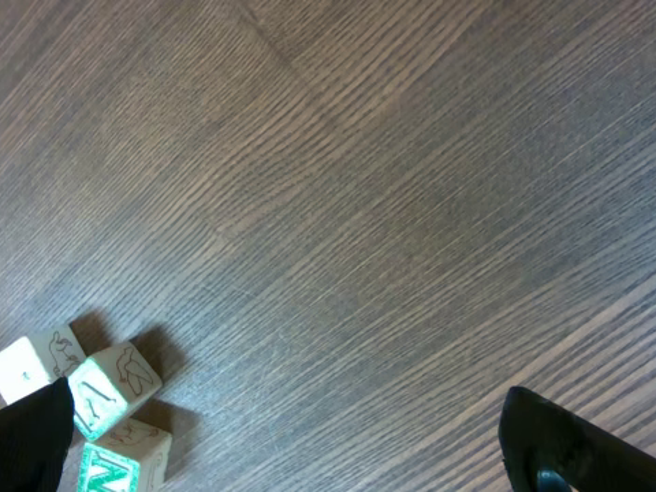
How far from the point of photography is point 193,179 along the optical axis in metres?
0.21

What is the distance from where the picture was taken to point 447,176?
19.1 centimetres

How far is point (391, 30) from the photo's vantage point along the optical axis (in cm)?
19.2

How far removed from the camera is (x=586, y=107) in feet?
0.60

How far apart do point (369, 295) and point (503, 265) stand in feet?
0.18

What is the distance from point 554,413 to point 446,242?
0.12 meters

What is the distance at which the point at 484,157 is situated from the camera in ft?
0.62

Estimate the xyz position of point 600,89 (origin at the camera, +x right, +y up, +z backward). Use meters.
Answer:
(0.106, 0.061, -0.182)

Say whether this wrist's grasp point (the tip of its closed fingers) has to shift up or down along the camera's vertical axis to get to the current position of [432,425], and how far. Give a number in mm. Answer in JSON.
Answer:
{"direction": "down", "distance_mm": 43}

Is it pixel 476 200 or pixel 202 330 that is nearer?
pixel 476 200

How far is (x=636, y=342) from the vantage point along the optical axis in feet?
0.60

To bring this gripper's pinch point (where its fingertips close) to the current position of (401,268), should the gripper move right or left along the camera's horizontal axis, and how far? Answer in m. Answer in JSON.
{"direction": "right", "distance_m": 0.040}

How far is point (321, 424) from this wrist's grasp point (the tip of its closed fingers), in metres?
0.12

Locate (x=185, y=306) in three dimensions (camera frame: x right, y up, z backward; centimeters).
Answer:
(-7.0, -3.0, -21.2)

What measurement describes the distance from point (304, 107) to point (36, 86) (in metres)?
0.15

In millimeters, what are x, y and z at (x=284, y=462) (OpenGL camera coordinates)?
(-21, -102, -208)

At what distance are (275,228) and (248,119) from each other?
2.07 inches

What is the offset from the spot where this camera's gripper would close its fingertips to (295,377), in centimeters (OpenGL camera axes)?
(-0.6, -2.7, -11.1)

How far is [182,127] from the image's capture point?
209 millimetres

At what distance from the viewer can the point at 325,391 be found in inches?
8.01

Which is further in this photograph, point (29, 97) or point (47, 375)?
point (29, 97)

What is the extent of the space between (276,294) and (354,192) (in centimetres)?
5.9

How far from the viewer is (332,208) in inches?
7.85

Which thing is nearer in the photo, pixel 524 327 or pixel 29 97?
pixel 524 327

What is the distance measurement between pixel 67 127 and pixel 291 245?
0.14m
